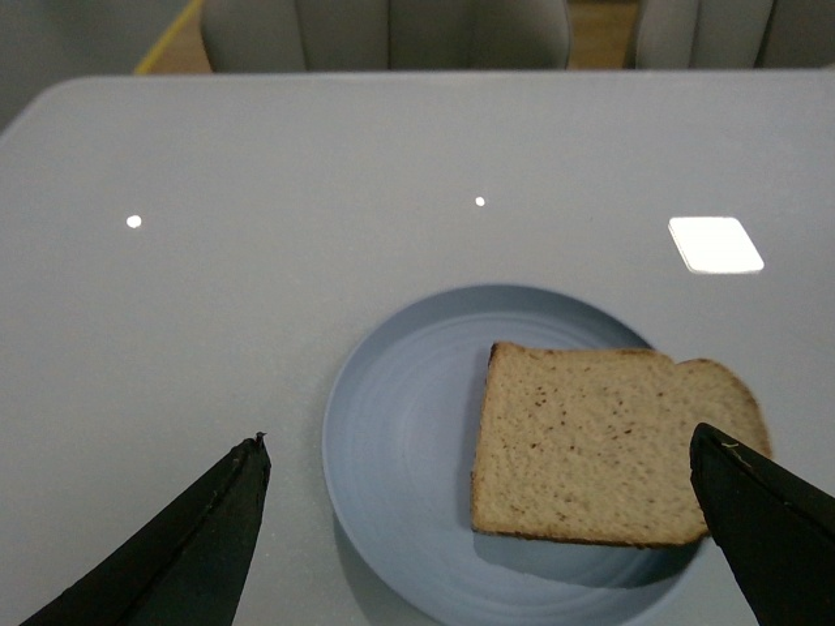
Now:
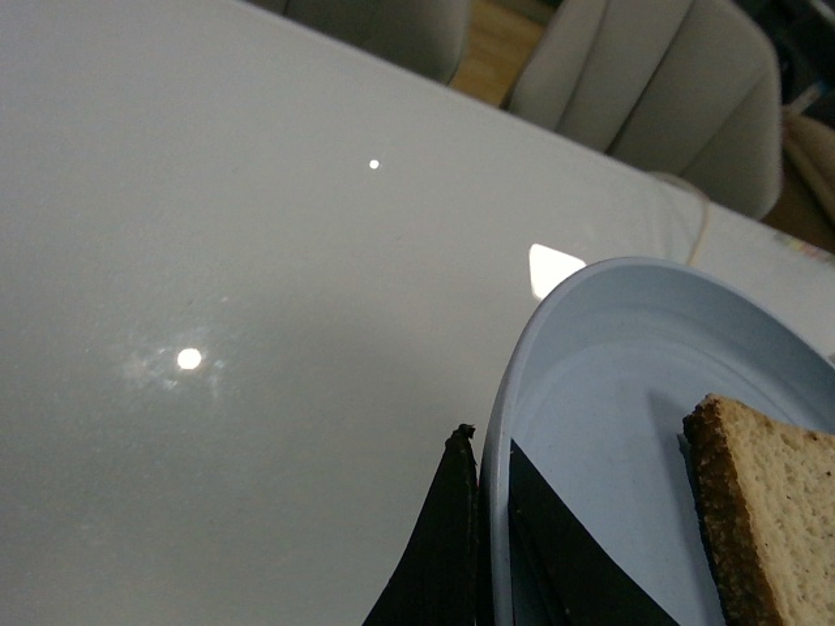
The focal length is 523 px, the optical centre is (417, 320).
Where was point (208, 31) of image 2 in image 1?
[344, 107]
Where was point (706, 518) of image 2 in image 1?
moved
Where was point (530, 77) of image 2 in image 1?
[648, 27]
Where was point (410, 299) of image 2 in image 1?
[630, 271]
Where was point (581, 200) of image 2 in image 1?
[760, 120]
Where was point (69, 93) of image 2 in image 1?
[262, 195]
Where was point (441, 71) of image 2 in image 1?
[555, 59]
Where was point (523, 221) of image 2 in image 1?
[708, 161]
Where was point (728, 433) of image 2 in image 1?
moved
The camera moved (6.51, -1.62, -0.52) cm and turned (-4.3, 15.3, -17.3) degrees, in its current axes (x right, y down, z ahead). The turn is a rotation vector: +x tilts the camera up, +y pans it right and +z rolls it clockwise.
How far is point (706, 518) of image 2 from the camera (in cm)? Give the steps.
In image 1: it moved, so can't triangulate
Estimated depth ≈ 13.8 cm
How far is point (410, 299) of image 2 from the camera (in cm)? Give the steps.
In image 1: (630, 271)
Lens distortion: small
Without the rotation = (630, 271) rotated by (4.3, -15.3, 17.3) degrees = (493, 278)
Disparity in x = 493 - 410 = 83 px
Pixels from centre = 493 - 417 = 76 px
Depth = (focal length * move right - pixels from centre * move ahead) / disparity = (523 * 6.51 - 76 * (-0.52)) / 83 = (3404.73 - (-39.52)) / 83 = 3444.25 / 83 = 41.5 cm
